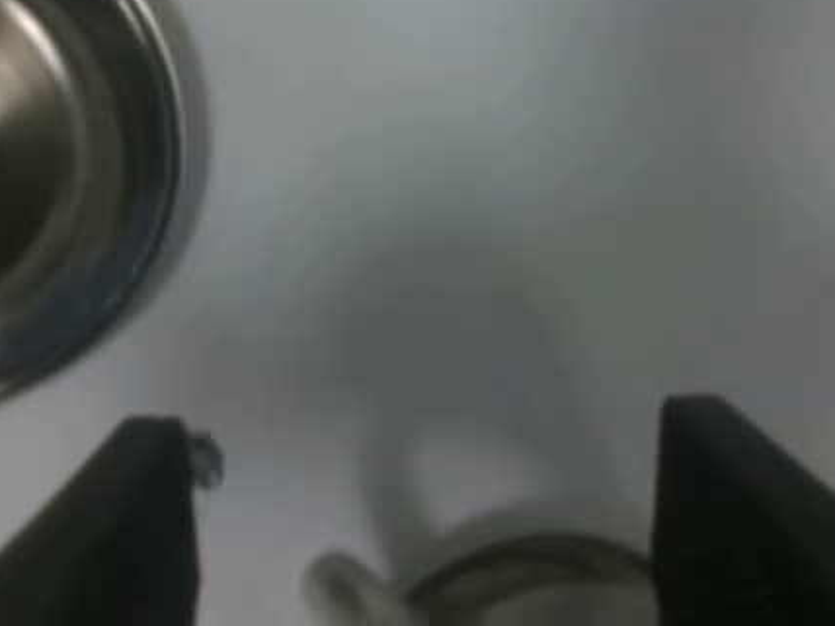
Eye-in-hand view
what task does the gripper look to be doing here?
It seems to be moving in on or handling the rounded object at the bottom edge, though the exact task isn't clear.

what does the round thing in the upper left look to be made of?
shiny metal, likely stainless steel

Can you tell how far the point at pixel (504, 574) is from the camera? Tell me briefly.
0.230 m, roughly.

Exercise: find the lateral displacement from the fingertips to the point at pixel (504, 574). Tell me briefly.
About 0.026 m to the right.

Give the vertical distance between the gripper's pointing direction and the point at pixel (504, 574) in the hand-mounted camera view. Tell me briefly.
Offset is 0.088 m down.

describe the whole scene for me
A blurry close view of a pale grey surface with a shiny round metal container partly in view at the upper left. Two dark gripper fingers come in from the lower corners, and a rounded, rimmed object with a stubby pale part beside it is cut off at the bottom edge. Soft shadows fall across the middle of the surface.

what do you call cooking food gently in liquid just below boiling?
simmering

